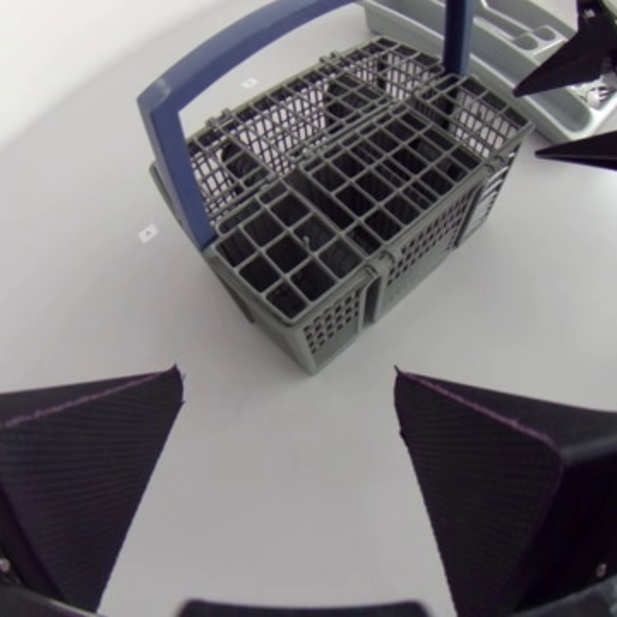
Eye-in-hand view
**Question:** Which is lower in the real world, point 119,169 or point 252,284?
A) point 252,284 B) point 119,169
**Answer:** B

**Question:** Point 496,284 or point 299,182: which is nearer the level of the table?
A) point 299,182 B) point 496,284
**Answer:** B

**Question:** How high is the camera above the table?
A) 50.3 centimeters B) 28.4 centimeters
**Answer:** B

